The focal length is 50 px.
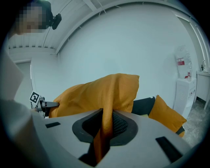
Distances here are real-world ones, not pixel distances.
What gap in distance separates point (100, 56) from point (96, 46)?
0.849 ft

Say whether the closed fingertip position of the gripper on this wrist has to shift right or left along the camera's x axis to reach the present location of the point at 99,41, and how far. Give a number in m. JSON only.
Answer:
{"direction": "left", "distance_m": 0.120}

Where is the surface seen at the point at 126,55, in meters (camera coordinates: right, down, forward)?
(0.324, -0.455, 0.687)

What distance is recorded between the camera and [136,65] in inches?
26.10

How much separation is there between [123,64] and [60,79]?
7.171ft

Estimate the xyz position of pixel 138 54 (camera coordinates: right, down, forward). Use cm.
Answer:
(50.0, -45.1, 61.3)

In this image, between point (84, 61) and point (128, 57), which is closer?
point (128, 57)

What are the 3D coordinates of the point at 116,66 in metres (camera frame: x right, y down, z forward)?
(0.181, -0.295, 0.778)

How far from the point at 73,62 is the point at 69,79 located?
52.6 centimetres

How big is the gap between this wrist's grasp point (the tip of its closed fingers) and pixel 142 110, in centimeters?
89.1

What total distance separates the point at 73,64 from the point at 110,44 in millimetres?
1078

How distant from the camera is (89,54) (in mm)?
929

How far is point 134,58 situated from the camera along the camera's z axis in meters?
0.65

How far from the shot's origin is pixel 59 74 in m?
1.53

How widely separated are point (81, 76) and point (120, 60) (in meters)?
0.92

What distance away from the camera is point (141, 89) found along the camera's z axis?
68.9 centimetres

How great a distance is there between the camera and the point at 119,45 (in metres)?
0.69

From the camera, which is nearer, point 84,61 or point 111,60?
point 111,60

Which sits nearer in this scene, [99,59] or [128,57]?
[128,57]

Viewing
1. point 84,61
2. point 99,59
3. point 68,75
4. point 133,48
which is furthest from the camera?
point 68,75

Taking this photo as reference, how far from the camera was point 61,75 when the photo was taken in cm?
149.9

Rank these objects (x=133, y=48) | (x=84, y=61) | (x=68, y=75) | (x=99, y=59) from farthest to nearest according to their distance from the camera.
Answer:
(x=68, y=75), (x=84, y=61), (x=99, y=59), (x=133, y=48)

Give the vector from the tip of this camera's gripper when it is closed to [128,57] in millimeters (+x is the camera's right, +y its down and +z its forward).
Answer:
(368, -471, 571)

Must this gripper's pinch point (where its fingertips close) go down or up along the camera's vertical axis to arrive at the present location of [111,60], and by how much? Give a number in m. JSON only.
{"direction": "up", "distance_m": 0.457}

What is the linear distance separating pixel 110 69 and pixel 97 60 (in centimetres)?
32.0

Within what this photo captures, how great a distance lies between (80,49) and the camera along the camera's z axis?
0.99 m

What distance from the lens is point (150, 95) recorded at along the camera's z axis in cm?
63.8
